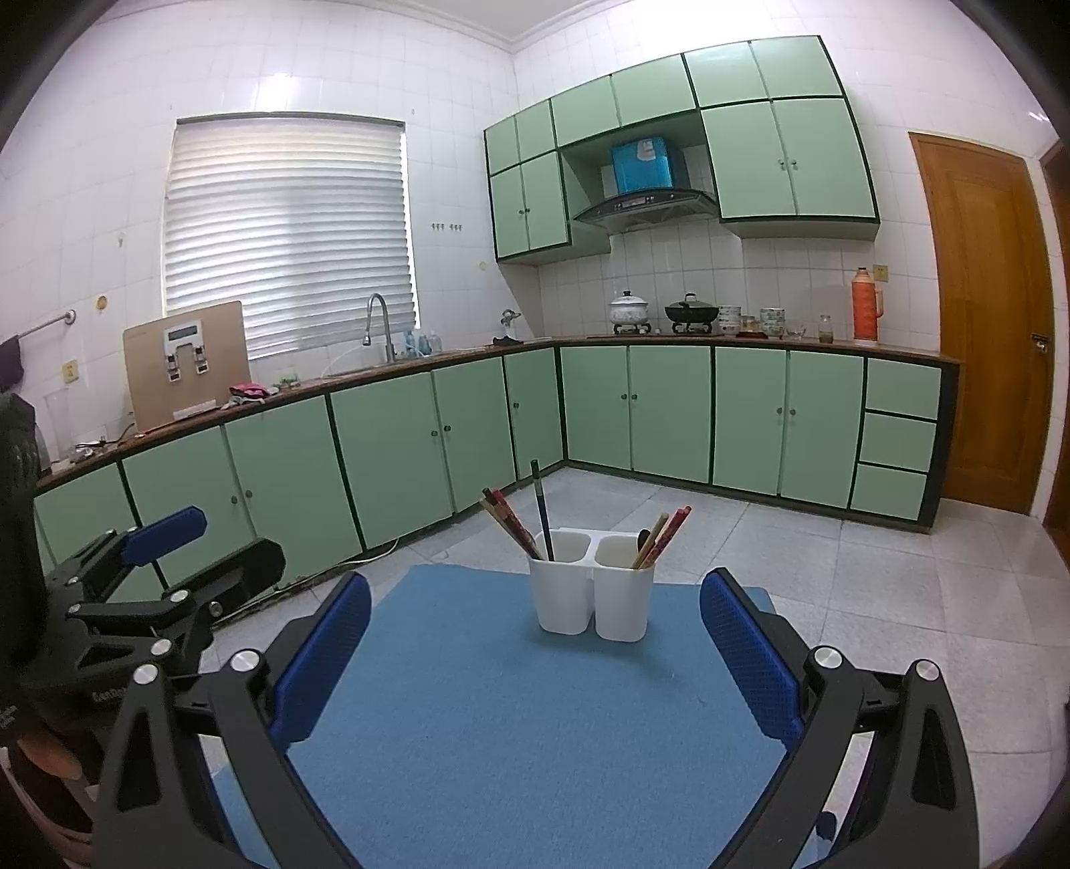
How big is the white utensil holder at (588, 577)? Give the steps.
Physical size ≈ 14.1 cm
Opposite edges: (530, 579), (650, 589)
Size in the image = √((650 - 530)² + (589 - 579)²) = 120 px
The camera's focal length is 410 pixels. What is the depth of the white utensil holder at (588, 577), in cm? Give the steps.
Depth = focal length × physical size / size in the image = 410 × 14.1 / 120 = 48.2 cm
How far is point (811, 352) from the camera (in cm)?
140.5
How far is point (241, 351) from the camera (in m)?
1.287
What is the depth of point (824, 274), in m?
1.630
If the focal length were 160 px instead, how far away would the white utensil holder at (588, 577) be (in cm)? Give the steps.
Depth = focal length × physical size / size in the image = 160 × 14.1 / 120 = 18.8 cm
